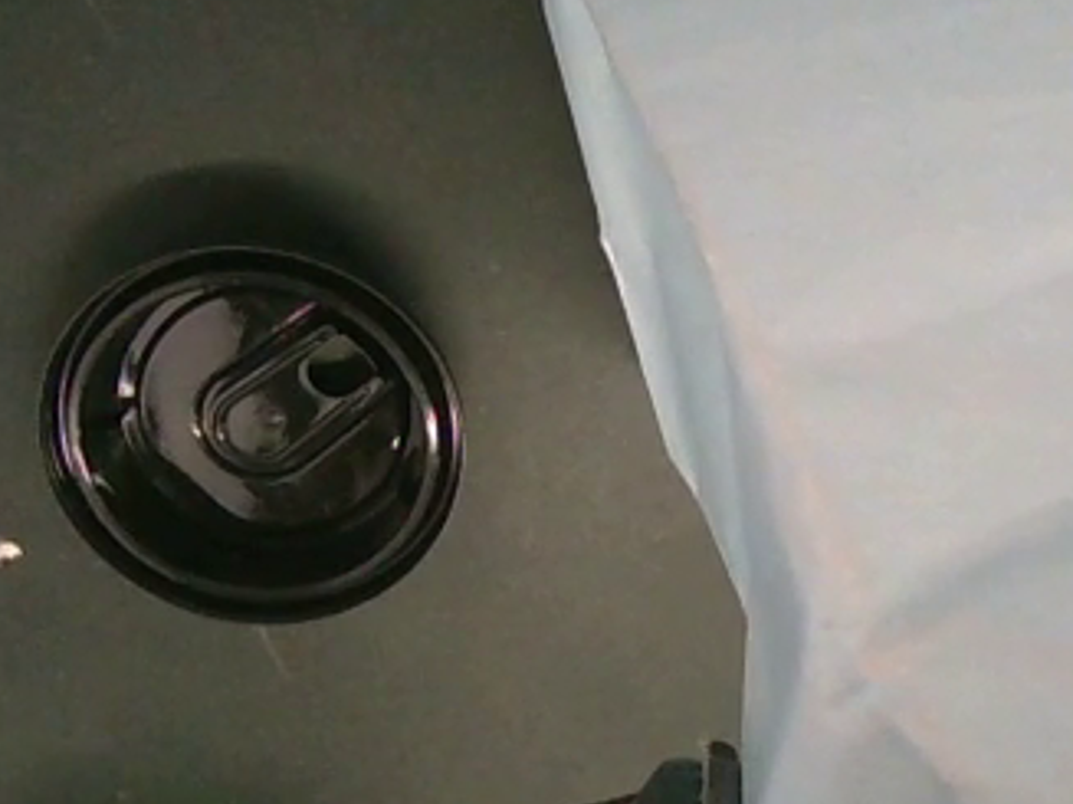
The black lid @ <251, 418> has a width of 0.087 m.
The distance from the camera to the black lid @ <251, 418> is 0.291 m.
